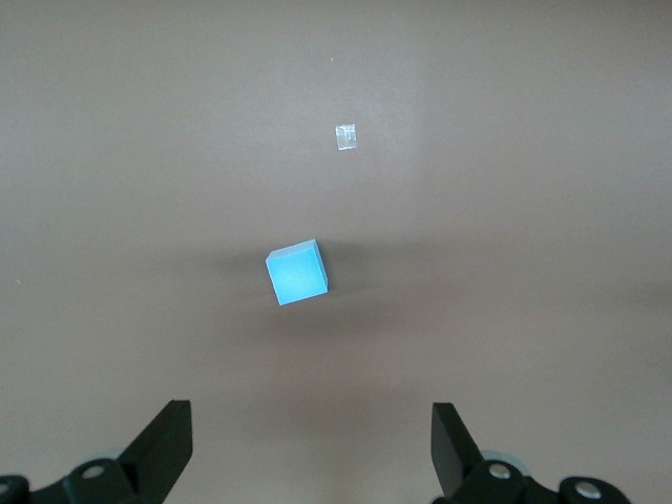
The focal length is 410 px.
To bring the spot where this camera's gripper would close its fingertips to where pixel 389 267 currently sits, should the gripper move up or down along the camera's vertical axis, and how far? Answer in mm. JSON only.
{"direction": "up", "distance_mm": 48}

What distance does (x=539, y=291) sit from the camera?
0.568 meters

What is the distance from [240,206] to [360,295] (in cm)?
20.1

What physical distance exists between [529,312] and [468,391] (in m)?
0.145

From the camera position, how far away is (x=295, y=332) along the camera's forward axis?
0.572 meters

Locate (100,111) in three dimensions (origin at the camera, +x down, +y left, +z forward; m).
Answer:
(-0.181, 0.299, 0.505)

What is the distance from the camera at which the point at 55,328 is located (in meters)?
0.561

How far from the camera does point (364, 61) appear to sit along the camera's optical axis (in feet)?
1.646

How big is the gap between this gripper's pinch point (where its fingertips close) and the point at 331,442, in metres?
0.495

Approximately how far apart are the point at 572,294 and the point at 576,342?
0.245 feet

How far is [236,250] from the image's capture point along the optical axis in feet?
1.791

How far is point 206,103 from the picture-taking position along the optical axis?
19.94 inches

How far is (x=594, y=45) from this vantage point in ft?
1.656

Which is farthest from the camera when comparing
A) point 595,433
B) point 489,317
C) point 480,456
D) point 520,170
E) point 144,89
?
point 595,433

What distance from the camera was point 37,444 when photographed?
1.957 feet

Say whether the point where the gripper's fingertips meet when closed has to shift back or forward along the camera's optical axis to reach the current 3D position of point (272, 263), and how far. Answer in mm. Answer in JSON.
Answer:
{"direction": "forward", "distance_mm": 324}

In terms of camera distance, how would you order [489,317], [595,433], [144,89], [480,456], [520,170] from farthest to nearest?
[595,433] → [489,317] → [520,170] → [144,89] → [480,456]

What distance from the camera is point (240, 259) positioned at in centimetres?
54.9

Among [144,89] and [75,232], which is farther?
[75,232]

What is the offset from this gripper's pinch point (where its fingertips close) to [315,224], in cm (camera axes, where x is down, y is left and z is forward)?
(-10.5, 2.1, 37.7)

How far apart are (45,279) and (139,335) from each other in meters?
0.143

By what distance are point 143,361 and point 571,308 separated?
0.614 meters

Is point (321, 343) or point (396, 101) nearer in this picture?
point (396, 101)

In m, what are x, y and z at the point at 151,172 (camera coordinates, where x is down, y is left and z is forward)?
(-0.108, 0.242, 0.522)

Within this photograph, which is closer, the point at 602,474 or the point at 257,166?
the point at 257,166

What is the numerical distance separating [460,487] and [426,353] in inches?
19.57

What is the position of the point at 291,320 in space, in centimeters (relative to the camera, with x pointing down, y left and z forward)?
(8.9, 6.7, 56.8)
